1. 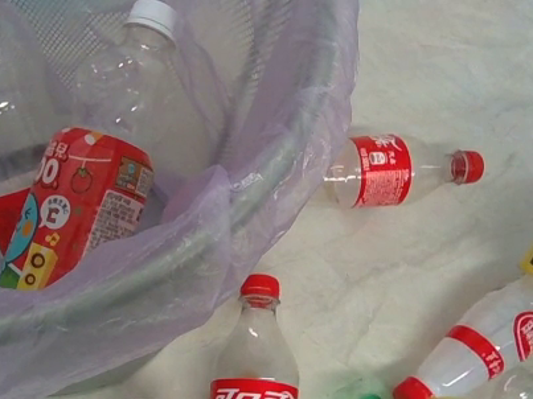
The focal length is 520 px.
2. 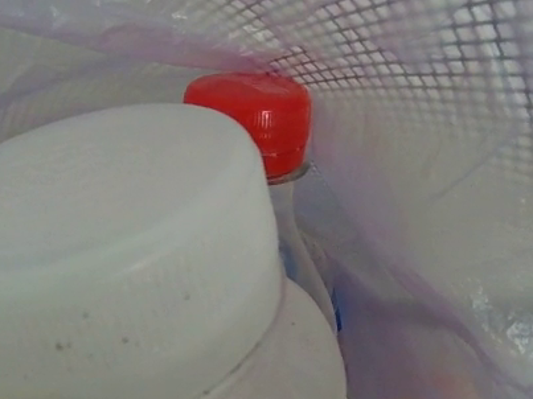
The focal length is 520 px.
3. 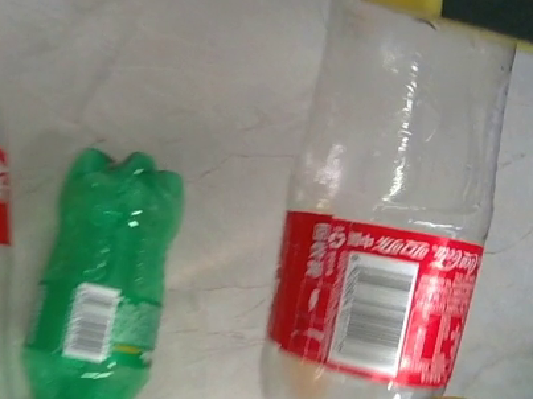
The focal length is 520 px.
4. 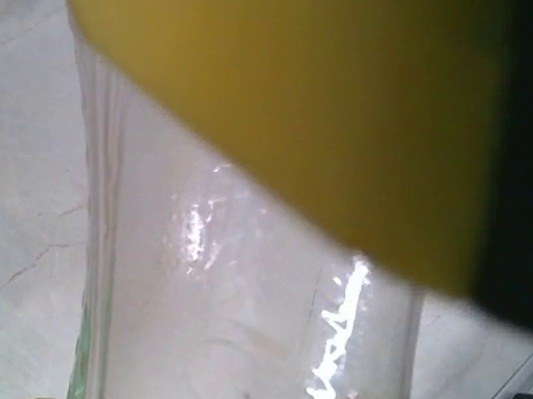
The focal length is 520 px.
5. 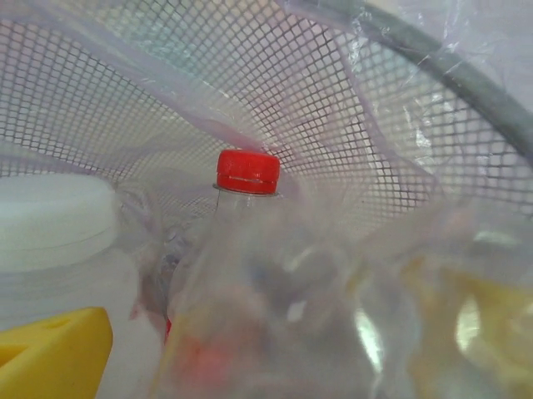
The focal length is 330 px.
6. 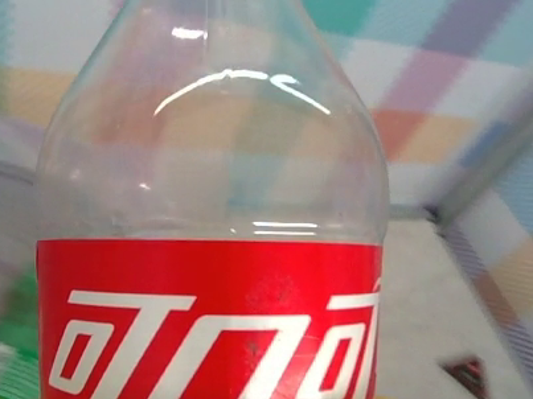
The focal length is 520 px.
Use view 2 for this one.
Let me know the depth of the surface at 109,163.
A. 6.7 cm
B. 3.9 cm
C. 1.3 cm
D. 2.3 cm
A.
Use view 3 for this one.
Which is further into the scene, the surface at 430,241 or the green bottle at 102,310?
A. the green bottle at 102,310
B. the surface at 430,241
A.
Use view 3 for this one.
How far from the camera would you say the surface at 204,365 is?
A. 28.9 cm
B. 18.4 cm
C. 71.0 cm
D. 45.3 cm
A.
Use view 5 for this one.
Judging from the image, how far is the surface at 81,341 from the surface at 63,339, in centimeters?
0.7 cm
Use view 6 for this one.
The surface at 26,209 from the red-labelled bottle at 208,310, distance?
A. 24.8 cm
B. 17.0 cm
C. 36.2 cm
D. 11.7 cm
A.
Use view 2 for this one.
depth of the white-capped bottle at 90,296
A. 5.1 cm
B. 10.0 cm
A.
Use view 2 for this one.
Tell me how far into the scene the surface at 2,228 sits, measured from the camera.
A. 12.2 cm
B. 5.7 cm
B.
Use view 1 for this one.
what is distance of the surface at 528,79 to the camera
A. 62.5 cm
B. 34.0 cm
A.
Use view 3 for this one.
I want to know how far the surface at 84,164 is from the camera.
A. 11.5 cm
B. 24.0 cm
B.
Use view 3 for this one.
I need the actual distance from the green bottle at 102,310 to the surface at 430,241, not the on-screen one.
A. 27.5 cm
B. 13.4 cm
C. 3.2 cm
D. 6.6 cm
B.
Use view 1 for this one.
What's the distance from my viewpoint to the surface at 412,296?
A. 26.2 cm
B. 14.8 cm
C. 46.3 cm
C.
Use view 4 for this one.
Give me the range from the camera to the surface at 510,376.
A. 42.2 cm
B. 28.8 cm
A.
